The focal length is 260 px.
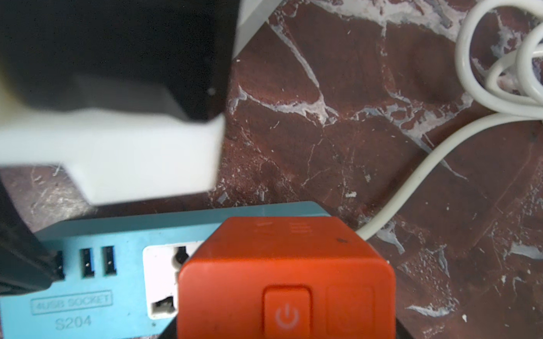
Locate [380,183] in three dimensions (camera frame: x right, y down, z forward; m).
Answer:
(0.072, 0.009, 0.170)

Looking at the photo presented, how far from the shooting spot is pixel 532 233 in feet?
0.61

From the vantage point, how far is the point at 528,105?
0.506ft

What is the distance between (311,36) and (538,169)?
0.19 metres

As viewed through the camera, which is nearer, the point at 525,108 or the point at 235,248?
the point at 235,248

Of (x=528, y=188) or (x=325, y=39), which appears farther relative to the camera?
(x=528, y=188)

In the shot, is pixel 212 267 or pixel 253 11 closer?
pixel 212 267

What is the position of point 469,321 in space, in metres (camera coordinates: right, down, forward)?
(0.146, 0.105, 0.186)

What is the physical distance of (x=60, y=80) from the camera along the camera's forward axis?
0.119 ft

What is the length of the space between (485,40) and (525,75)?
4.5 centimetres

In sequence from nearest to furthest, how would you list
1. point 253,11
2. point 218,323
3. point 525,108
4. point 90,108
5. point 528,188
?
point 90,108 < point 218,323 < point 253,11 < point 525,108 < point 528,188

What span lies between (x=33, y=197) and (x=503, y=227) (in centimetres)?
30.3

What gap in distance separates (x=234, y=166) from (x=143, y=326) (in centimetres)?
8.7

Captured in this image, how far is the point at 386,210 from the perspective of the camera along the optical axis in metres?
0.16

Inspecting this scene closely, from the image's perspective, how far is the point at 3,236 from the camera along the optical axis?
8.9 centimetres

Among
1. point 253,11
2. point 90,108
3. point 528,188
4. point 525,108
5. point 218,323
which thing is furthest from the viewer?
point 528,188

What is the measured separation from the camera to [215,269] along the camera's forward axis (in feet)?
0.23

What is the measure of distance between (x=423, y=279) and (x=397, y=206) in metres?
0.06

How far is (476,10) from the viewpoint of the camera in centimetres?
14.2

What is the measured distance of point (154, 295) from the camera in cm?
12.8

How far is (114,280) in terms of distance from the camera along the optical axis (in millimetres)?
126

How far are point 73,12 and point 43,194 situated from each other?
0.16 metres

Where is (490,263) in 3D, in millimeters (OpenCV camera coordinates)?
(161, 65, 185)
